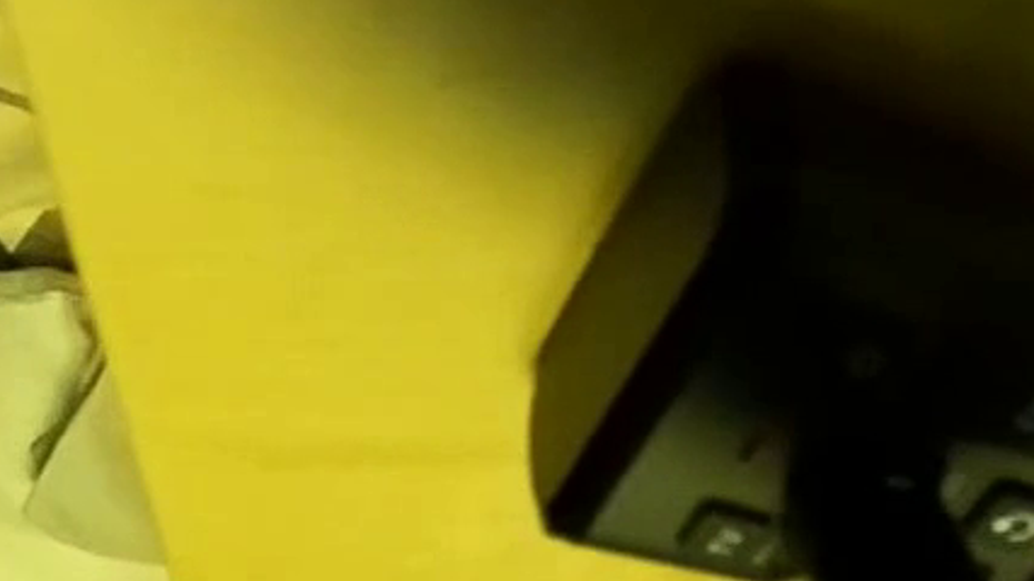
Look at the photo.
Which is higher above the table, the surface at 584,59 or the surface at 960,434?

The one that's higher is the surface at 960,434.

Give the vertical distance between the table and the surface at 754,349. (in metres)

Measured up from the table, the surface at 754,349 is at 0.023m.

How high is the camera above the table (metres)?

The camera is 0.135m above the table.

